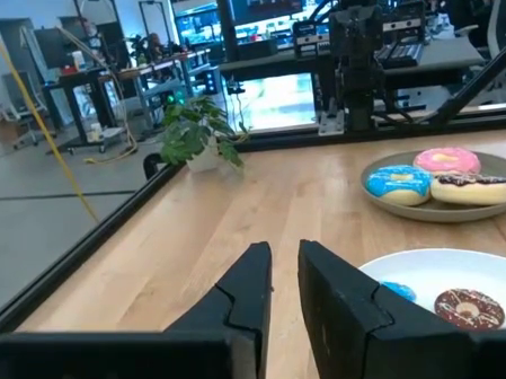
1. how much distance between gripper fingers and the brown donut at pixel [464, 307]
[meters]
0.235
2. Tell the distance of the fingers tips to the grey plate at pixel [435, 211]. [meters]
0.348
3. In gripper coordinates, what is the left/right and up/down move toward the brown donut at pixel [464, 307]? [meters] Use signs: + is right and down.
+0.153, +0.122
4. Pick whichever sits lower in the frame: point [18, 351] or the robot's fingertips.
point [18, 351]
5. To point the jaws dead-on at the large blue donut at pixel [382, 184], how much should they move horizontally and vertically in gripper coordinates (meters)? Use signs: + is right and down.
+0.161, +0.099
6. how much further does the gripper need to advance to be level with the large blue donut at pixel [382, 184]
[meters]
0.338
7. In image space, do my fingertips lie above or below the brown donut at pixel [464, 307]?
above
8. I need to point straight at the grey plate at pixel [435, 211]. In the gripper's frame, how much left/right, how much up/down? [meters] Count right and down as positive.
+0.195, +0.105
